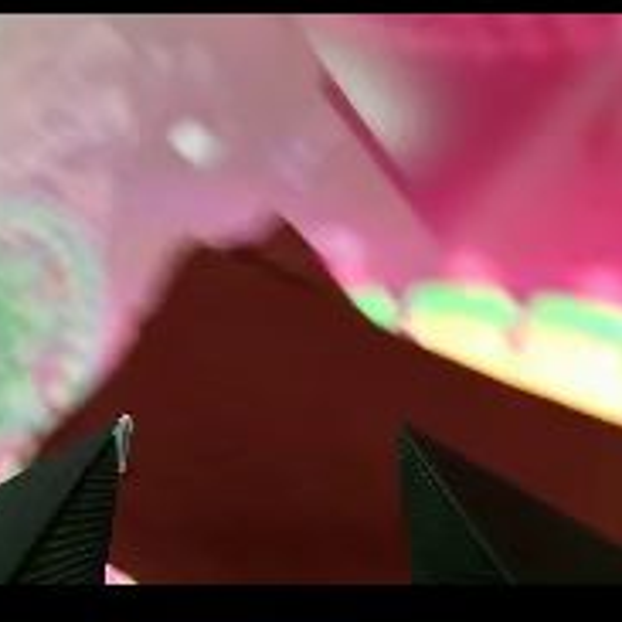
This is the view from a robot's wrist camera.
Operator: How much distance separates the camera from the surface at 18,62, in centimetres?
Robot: 55.6 centimetres
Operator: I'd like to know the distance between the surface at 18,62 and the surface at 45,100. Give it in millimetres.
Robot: 34 millimetres
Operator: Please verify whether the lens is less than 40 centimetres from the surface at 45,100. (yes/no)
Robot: No
